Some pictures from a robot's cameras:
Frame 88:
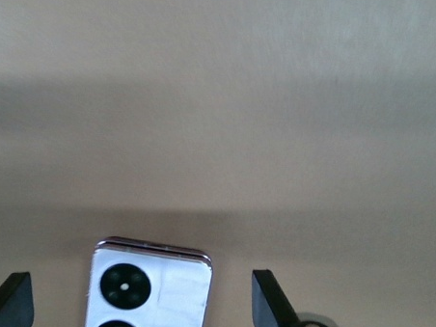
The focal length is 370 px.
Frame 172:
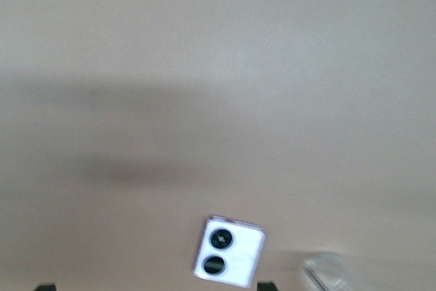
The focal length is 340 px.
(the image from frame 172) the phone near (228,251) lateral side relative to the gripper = Right.
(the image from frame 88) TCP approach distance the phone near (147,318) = 56 millimetres.
